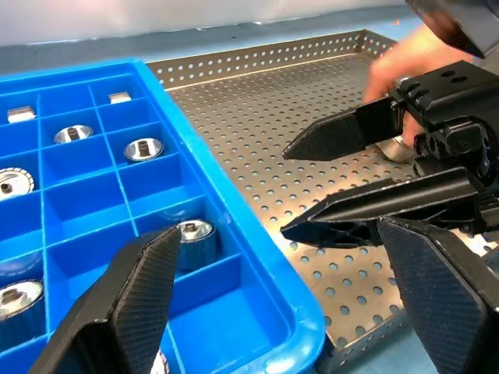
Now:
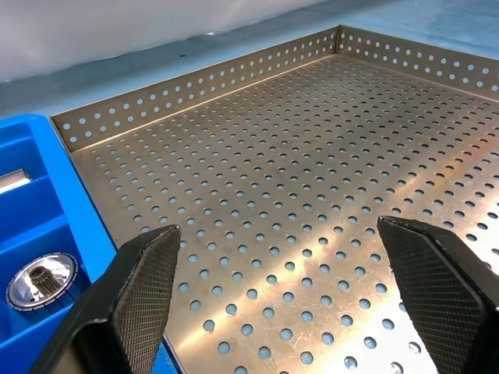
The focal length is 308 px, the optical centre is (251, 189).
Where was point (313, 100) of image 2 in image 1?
[329, 84]
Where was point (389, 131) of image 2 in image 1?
hidden
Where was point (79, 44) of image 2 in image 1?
[153, 17]
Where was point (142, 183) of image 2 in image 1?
[192, 119]
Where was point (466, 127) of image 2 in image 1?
hidden
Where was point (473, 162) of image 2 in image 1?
hidden
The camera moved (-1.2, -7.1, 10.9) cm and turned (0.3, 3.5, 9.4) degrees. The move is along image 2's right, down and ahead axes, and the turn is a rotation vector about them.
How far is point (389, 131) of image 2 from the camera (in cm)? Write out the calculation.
Match in image 1: hidden, so can't triangulate
Depth by eye ~ 32.9 cm
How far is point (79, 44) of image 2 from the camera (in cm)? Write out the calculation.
Match in image 1: (153, 17)
Lens distortion: small
Corrected for the turn = (153, 17) rotated by (-0.3, -3.5, -9.4) degrees = (105, 35)
Parallax in x = 105 - 79 = 26 px
Pixels from centre = 105 - 251 = -146 px
Depth = (focal length * move right - pixels from centre * move ahead) / parallax = (308 * (-1.2) - (-146) * 10.9) / 26 = (-369.6 - (-1591.4)) / 26 = 1221.8 / 26 = 47.0 cm
